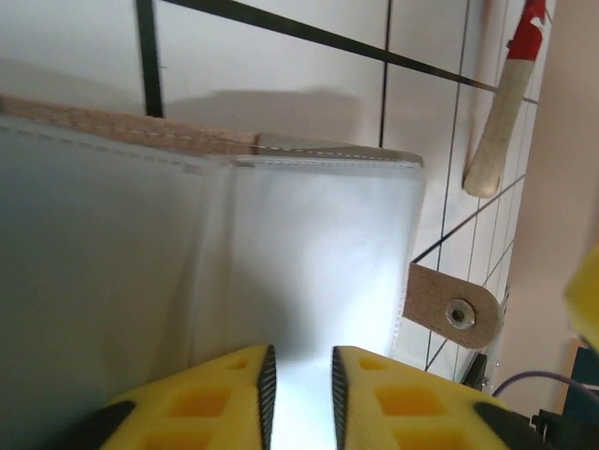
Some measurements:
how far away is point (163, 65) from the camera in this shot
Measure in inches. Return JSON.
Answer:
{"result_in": 2.8}
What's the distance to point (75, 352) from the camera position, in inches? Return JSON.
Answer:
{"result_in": 2.5}
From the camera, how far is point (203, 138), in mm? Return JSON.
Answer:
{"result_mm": 77}
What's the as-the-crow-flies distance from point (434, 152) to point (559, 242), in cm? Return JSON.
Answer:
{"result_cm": 50.9}
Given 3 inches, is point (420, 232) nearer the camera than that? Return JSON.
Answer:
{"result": false}
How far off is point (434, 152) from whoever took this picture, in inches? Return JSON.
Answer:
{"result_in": 8.0}
